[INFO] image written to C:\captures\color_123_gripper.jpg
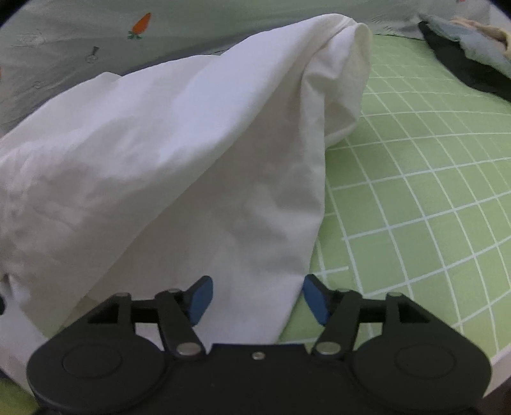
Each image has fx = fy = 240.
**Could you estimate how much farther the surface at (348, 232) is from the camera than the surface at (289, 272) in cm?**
Roughly 2.9 cm

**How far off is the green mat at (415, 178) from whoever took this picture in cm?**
Roughly 17.1 cm

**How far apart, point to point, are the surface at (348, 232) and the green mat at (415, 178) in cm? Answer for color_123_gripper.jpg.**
Roughly 8.3 cm

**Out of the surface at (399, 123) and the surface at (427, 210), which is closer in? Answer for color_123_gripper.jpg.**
The surface at (427, 210)

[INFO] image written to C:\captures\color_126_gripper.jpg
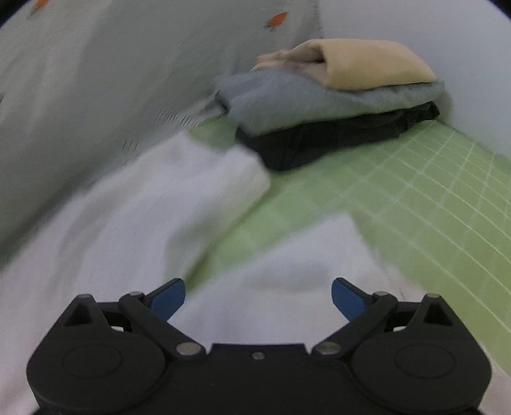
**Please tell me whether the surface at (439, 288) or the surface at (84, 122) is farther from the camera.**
The surface at (84, 122)

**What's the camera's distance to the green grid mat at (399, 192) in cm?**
Roughly 23.6 cm

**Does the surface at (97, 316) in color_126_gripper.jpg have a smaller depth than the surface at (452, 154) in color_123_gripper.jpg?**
Yes

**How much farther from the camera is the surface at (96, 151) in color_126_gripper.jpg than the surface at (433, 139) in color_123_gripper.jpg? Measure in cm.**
15.6 cm

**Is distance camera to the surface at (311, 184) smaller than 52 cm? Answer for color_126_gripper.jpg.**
Yes

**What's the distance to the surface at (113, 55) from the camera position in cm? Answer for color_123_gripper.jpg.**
Roughly 28.0 cm

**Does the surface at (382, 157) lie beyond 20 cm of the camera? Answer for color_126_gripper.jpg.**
Yes

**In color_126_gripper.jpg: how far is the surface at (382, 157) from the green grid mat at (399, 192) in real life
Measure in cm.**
Roughly 6.6 cm

